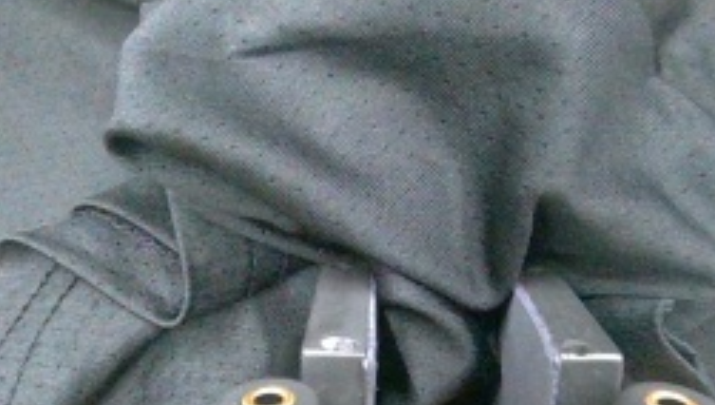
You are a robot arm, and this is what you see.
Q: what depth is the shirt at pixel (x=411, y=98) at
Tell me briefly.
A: In camera coordinates, the shirt at pixel (x=411, y=98) has a depth of 0.091m.
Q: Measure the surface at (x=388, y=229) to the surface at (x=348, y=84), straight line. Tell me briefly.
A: The direct distance between the surface at (x=388, y=229) and the surface at (x=348, y=84) works out to 0.022m.
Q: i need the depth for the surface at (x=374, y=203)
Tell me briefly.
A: The distance from the camera to the surface at (x=374, y=203) is 0.092m.
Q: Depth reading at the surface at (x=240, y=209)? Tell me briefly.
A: From the lens, the surface at (x=240, y=209) is about 0.096m away.
